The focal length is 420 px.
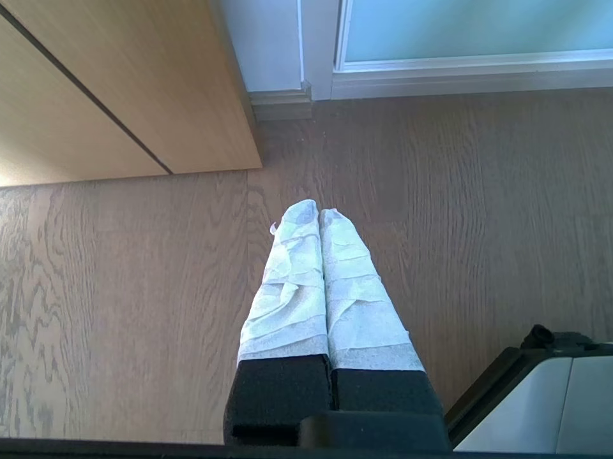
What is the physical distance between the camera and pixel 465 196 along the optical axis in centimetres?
72.3

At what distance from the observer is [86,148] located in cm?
56.7

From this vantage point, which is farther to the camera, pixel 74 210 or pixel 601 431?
pixel 74 210

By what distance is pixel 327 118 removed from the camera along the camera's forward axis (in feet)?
2.45

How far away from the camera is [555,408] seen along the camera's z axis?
1.381 ft

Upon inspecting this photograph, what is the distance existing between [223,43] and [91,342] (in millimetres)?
527

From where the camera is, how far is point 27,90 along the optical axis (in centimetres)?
41.9

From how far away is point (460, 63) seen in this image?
0.69 m

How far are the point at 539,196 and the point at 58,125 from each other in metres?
0.73

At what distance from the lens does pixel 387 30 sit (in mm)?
602

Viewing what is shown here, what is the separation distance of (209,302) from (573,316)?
57.8 centimetres

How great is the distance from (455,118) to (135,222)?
22.90 inches

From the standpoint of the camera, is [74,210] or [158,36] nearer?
[158,36]

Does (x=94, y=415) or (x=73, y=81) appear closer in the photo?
(x=73, y=81)

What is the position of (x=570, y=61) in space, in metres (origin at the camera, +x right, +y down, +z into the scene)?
(0.413, -0.264, 0.693)

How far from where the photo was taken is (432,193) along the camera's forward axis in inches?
28.46

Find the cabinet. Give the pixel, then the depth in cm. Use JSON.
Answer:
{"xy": [56, 89], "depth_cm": 42.2}

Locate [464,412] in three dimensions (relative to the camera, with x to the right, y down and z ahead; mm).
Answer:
(169, 198, 461)
